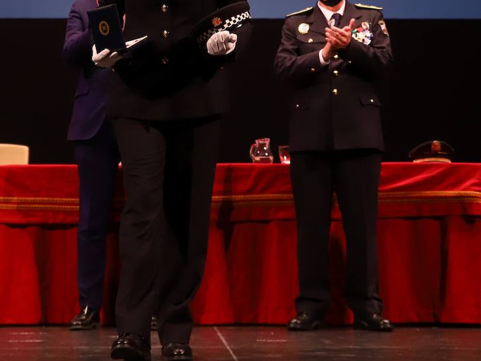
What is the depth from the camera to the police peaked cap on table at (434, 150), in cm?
487.1
